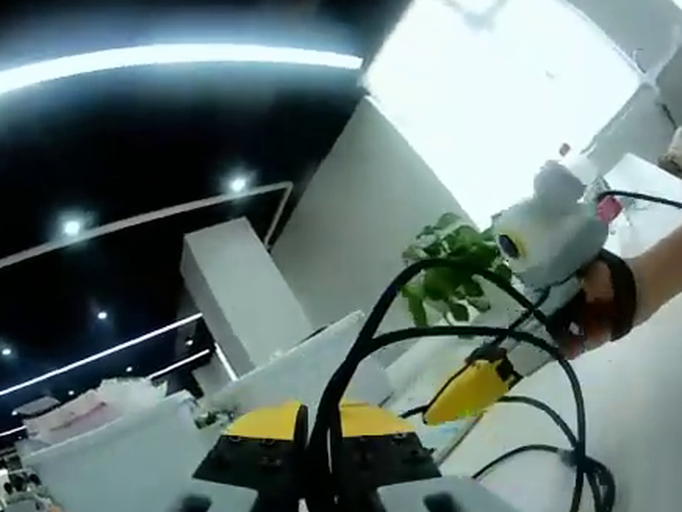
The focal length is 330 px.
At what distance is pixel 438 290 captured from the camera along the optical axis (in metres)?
0.873

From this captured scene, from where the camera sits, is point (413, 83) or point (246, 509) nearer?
point (246, 509)

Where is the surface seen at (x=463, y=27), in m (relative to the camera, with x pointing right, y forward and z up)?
(0.994, 1.991, 1.752)

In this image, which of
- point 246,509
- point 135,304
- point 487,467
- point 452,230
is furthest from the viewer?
point 135,304

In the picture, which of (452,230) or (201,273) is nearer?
(452,230)

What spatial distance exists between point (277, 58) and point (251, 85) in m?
0.612

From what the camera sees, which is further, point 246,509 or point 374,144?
point 374,144

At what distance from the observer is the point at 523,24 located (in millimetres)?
1664

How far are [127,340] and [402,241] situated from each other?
426.9 cm

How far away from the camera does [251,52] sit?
5.381 ft

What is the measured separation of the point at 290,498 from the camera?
0.055m

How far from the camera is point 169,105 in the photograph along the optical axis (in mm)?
2042

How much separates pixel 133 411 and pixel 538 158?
100.71 inches

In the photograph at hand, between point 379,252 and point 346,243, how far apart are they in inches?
18.84

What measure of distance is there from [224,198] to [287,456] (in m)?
3.283

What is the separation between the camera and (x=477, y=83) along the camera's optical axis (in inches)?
83.45

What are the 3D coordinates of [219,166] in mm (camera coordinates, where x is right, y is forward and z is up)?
(-1151, 2919, 847)

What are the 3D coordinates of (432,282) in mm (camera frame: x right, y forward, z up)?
(245, 861, -72)

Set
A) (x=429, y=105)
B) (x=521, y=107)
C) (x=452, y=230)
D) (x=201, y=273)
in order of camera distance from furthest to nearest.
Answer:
(x=201, y=273) → (x=429, y=105) → (x=521, y=107) → (x=452, y=230)

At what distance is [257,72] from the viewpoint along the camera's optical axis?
2.263 metres

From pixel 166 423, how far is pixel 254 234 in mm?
3025

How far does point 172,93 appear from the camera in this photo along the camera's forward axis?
6.459ft

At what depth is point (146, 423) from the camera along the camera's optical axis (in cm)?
50.5
